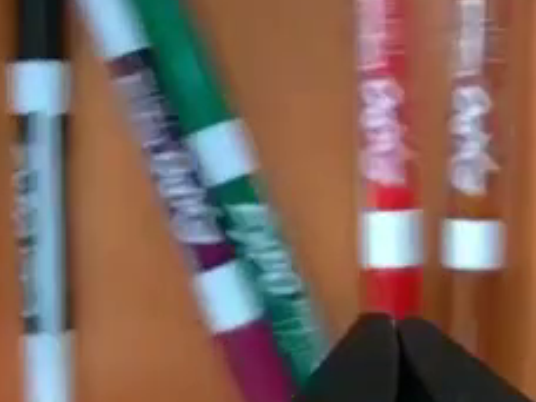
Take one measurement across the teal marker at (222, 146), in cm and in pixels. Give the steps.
True size ≈ 1.1 cm
Edges: (195, 158), (247, 135)
Apparent size = √((247 − 195)² + (158 − 135)²) = 57 px
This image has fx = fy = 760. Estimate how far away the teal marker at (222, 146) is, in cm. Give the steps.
Distance = focal length × true size / apparent size = 760 × 1.1 / 57 = 14.7 cm
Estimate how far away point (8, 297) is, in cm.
16.6
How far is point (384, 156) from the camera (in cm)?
15.6
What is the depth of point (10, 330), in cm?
16.7
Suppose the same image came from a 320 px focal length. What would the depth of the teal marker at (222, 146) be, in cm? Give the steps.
Distance = focal length × true size / apparent size = 320 × 1.1 / 57 = 6.2 cm
